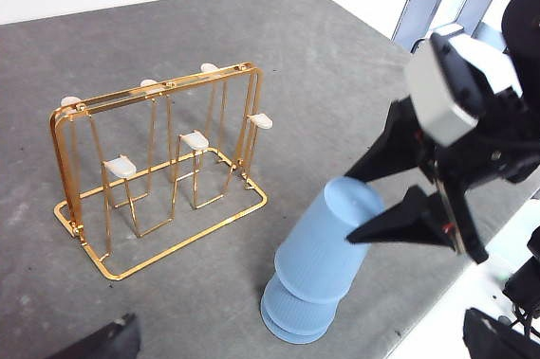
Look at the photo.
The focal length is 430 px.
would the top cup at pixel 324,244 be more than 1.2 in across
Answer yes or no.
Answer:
Yes
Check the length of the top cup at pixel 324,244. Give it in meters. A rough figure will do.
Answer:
0.13 m
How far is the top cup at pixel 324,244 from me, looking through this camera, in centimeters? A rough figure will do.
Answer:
36 cm
